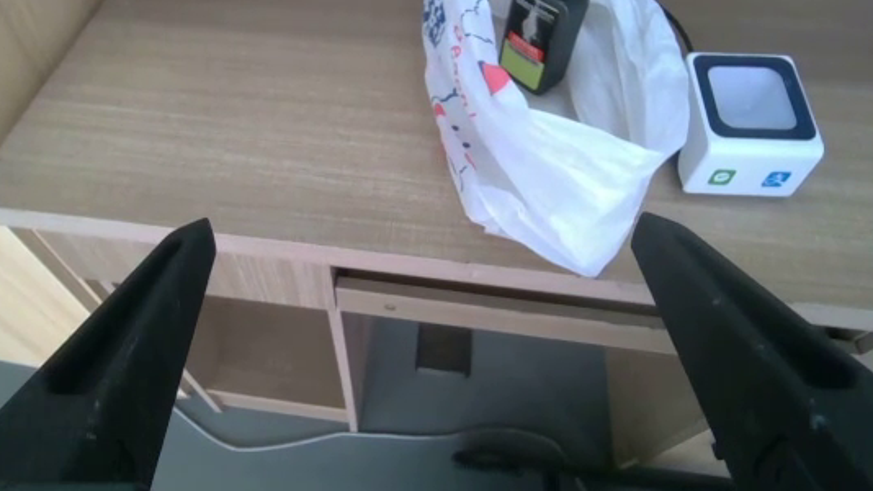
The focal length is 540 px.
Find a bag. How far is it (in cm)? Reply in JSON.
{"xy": [537, 117], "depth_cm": 34.3}
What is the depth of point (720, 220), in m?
0.458
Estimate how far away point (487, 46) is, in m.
0.384
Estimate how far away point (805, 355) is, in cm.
8.8
